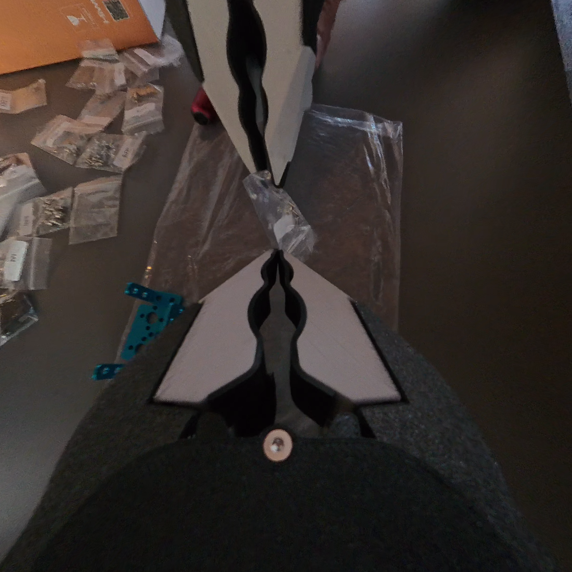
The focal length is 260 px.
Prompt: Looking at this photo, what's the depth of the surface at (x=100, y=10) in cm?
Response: 23.0 cm.

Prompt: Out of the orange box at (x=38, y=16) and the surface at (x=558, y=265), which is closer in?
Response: The surface at (x=558, y=265).

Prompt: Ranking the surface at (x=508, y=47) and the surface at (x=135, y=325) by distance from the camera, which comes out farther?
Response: The surface at (x=508, y=47).

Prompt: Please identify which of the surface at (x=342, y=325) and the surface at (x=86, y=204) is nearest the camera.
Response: The surface at (x=342, y=325).

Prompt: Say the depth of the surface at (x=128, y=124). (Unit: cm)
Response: 22.7 cm.

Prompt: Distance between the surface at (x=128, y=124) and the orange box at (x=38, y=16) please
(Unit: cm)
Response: 13.9 cm.

